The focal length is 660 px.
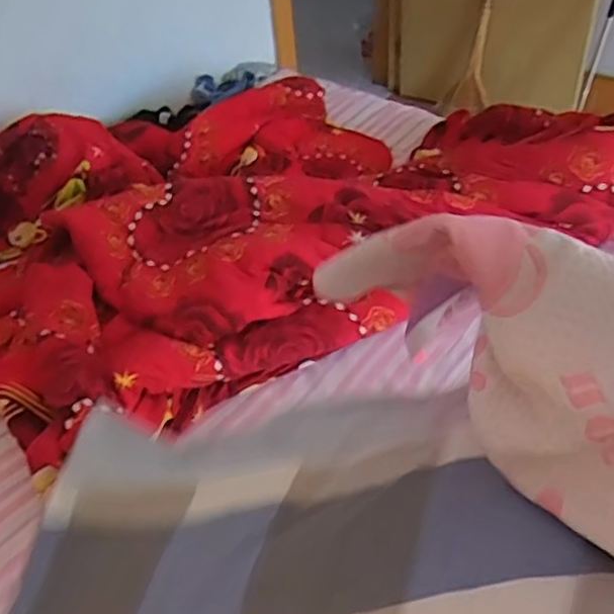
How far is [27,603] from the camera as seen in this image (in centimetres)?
74.6

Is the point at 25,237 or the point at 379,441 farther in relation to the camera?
the point at 25,237

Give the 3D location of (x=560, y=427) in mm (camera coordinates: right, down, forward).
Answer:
(183, 87, 480)

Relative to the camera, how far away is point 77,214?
1207mm

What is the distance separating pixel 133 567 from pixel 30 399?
0.39 metres

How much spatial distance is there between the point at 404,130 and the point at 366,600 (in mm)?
1376

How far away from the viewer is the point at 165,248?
1.24 metres

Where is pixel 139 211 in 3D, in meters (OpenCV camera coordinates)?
(-0.321, -0.182, 1.250)

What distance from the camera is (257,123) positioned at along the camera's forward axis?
156.8cm

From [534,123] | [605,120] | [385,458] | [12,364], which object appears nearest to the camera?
[385,458]

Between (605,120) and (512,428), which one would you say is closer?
(512,428)

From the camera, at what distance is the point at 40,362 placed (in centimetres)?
106.8

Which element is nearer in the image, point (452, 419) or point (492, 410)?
point (492, 410)

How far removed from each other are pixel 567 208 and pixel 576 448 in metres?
0.93

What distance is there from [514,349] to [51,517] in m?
0.58

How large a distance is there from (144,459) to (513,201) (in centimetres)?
88.7

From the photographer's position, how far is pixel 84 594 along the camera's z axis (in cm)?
77.7

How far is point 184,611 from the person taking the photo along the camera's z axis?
58.4 cm

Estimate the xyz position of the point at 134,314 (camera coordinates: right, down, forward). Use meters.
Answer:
(-0.305, 0.012, 1.151)

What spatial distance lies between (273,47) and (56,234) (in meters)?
1.09

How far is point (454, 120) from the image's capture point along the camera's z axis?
5.293ft

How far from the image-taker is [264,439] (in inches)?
29.33

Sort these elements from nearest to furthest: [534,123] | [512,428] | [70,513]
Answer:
1. [512,428]
2. [70,513]
3. [534,123]
